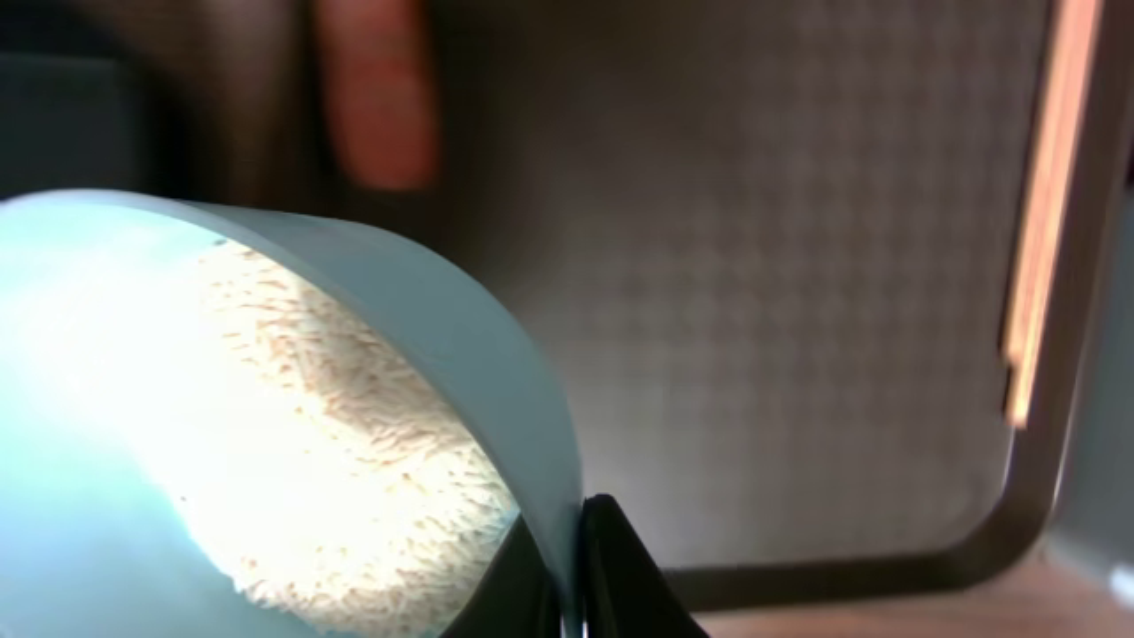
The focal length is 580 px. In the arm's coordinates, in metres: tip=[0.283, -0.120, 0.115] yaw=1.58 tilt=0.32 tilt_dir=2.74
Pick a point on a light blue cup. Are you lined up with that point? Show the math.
Light blue cup: at (108, 575)
Spot straight below the gripper: (526, 357)
Gap right in the image ≈ -0.097 m
Gap up in the image ≈ -0.028 m
Image right, in the arm's axes = (cos(yaw), sin(yaw)) = (cos(1.58), sin(1.58)) = (-0.009, 1.000)
Image up, in the arm's axes = (-sin(yaw), cos(yaw)) = (-1.000, -0.009)
Move = gap right · image right + gap up · image up = -0.097 · (-0.009, 1.000) + (-0.028) · (-1.000, -0.009) = (0.029, -0.097) m
Target = tip + move = (0.283, -0.120) + (0.029, -0.097) = (0.312, -0.217) m
Distance to move = √(0.029² + (-0.097)²) = 0.101 m
Lined up (within 0.02 m)? 0.101 ≥ 0.02, so no
